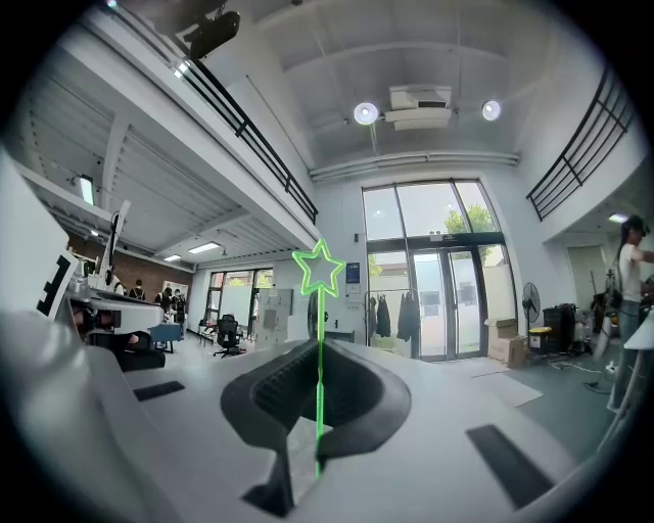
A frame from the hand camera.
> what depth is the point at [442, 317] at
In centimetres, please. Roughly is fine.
Approximately 266cm
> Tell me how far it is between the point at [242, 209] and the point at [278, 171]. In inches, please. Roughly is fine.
Approximately 39in
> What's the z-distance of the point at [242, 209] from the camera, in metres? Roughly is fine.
Approximately 2.09m
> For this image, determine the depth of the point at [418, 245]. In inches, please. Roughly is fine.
Approximately 125in
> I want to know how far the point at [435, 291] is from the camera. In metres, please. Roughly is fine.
Approximately 2.85m
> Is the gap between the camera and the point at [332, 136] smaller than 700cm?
Yes
